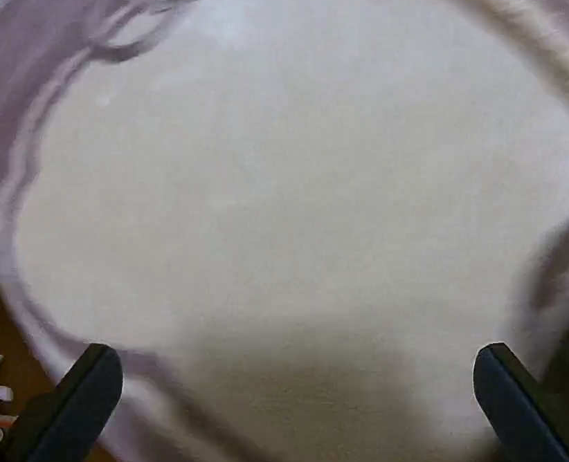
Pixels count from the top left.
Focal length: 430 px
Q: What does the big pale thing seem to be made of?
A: It seems to be made of soft fabric.
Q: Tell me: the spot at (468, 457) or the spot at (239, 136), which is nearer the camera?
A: the spot at (468, 457)
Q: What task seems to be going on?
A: It may be handling or folding some cloth, but the photo doesn't make the task certain.
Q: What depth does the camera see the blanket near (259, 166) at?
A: 24.8 cm
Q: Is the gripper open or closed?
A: The gripper is open, with its two dark fingers wide apart.
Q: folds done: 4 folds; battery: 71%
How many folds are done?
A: 4 folds are done.
